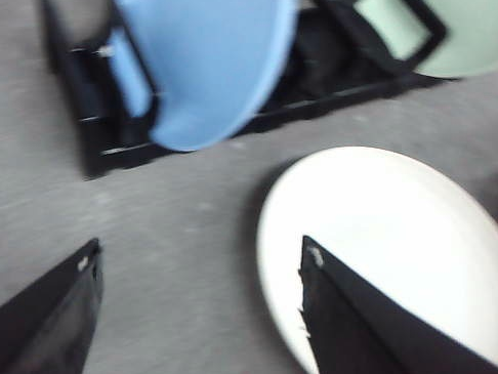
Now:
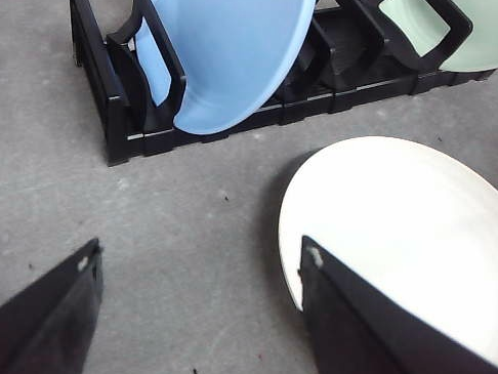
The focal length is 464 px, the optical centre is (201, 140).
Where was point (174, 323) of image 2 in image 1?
[157, 342]
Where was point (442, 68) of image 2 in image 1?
[421, 72]
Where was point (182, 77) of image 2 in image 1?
[159, 93]
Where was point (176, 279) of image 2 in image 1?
[158, 297]
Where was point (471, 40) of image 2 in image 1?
[452, 45]
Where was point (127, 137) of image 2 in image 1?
[104, 152]
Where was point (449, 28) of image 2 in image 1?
[430, 33]
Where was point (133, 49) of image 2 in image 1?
[107, 57]
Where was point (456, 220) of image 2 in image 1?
[431, 227]
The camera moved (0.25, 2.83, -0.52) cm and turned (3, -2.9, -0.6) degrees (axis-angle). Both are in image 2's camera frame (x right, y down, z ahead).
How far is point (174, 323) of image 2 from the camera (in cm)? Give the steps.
Same point in image 1: (157, 342)
Lens distortion: small
Corrected for the turn = (157, 342) rotated by (-3, 2.9, 0.6) degrees = (178, 370)
Disparity in y = 370 - 323 = 47 px
Pixels from centre = 370 - 140 = 230 px
Depth = (focal length * move down - pixels from centre * move ahead) / disparity = (464 * 2.83 - 230 * (-0.52)) / 47 = (1313.12 - (-119.6)) / 47 = 1432.72 / 47 = 30.5 cm
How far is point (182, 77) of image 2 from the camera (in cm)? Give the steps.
Same point in image 1: (159, 93)
Lens distortion: small
Corrected for the turn = (159, 93) rotated by (-3, 2.9, 0.6) degrees = (183, 117)
Disparity in y = 117 - 77 = 40 px
Pixels from centre = 117 - 140 = -23 px
Depth = (focal length * move down - pixels from centre * move ahead) / disparity = (464 * 2.83 - (-23) * (-0.52)) / 40 = (1313.12 - 11.96) / 40 = 1301.16 / 40 = 32.5 cm
